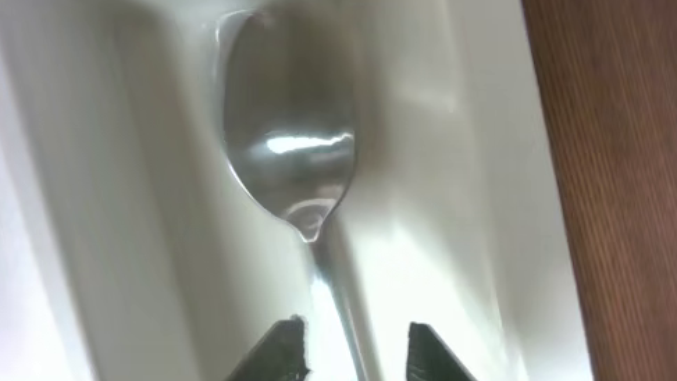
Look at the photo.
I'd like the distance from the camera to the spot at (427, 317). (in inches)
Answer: Depth: 5.7 inches.
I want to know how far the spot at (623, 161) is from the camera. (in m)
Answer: Approximately 0.181 metres.
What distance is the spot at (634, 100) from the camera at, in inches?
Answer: Close to 7.1 inches.
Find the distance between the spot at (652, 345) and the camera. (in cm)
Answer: 18.7 centimetres or so.
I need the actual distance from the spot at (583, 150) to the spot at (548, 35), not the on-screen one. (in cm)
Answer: Around 4.8 centimetres, point to point.
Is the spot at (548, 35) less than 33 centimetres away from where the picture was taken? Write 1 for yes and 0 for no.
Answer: 1
